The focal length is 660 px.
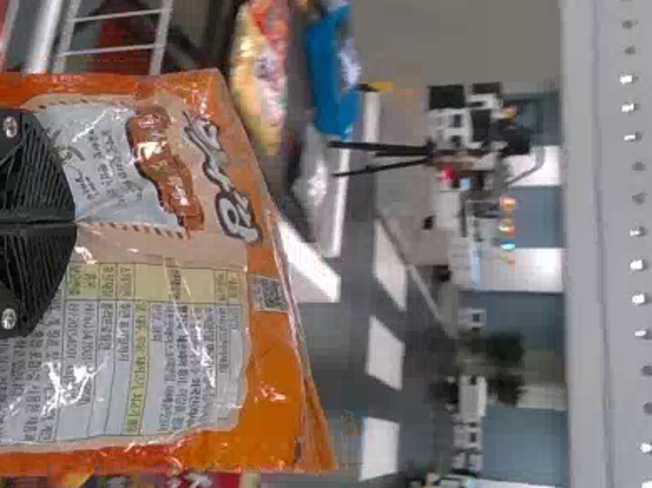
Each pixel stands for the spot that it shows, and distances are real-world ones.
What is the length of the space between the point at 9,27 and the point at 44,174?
0.34 m

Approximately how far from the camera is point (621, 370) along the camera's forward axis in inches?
11.75

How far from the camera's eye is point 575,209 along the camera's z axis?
0.32 metres

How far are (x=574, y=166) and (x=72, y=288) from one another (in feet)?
0.82

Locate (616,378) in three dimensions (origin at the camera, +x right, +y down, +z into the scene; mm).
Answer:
(128, 59, 298)

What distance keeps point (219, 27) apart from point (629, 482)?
1.04 meters

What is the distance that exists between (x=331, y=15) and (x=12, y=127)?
1.65 meters

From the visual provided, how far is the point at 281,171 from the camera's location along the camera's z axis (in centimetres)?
144.7

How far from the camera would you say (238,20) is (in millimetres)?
1169

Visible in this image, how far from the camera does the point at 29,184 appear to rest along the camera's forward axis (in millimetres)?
150

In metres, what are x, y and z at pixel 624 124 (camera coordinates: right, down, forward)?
(0.147, -0.059, 0.328)

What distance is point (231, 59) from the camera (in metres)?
1.13

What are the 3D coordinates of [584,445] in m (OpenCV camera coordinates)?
(0.112, 0.088, 0.294)

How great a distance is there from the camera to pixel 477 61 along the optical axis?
2277 mm

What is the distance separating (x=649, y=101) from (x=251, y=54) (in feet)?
3.03

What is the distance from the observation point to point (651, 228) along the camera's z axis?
311 mm

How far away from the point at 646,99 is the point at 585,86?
29mm

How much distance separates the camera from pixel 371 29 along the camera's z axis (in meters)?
2.21
